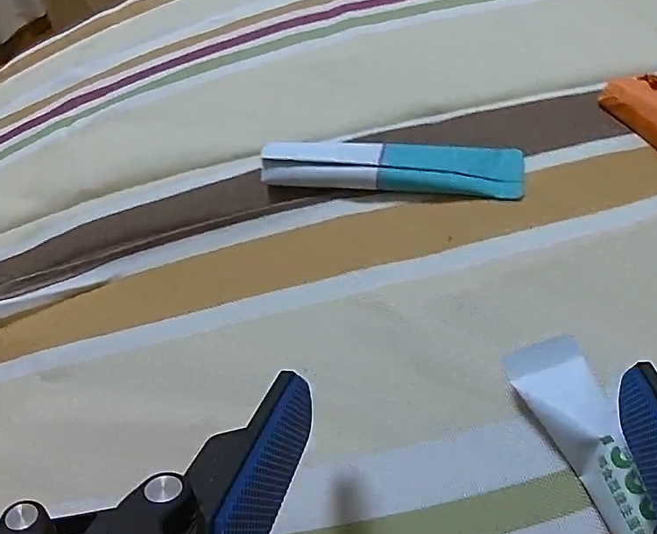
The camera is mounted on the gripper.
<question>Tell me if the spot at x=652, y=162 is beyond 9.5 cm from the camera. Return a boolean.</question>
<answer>true</answer>
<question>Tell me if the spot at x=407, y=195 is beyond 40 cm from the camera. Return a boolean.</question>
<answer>false</answer>
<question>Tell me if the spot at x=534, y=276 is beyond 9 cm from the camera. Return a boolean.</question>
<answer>true</answer>
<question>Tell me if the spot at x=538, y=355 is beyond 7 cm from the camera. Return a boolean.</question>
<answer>true</answer>
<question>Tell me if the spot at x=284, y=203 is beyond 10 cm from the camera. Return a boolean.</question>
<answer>true</answer>
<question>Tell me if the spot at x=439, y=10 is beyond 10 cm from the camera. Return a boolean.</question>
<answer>true</answer>
